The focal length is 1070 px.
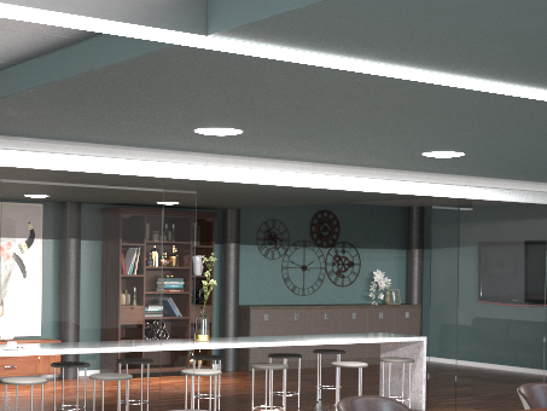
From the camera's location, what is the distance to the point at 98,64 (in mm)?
3774

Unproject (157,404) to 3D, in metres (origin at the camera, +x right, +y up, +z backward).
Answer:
(-0.71, -1.21, -6.46)

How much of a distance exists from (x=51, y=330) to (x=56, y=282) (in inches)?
10.9

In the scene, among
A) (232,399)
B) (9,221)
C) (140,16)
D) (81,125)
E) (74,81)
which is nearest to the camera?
(140,16)

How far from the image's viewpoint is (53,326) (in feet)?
20.0

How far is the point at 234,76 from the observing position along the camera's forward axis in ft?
12.7

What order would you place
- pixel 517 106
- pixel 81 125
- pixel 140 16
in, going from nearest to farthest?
pixel 140 16 < pixel 517 106 < pixel 81 125

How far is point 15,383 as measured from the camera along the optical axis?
5.93 meters

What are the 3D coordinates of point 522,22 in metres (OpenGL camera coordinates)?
(0.68, 0.49, -2.96)

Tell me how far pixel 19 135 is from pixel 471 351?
392cm

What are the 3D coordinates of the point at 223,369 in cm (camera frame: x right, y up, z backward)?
(-63, -208, -1348)

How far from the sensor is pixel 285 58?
11.3ft

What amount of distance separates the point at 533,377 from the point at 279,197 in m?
3.44

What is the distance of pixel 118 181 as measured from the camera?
6.36 meters

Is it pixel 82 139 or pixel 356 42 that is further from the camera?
pixel 82 139

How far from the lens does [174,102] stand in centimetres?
451

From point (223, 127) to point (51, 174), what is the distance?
131 centimetres

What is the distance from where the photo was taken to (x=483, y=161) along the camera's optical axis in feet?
22.3

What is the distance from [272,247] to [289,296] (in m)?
0.72

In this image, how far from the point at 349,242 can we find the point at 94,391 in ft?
29.6

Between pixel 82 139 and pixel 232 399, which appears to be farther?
pixel 232 399

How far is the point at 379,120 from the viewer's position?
16.3ft

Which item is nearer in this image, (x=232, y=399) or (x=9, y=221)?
(x=9, y=221)
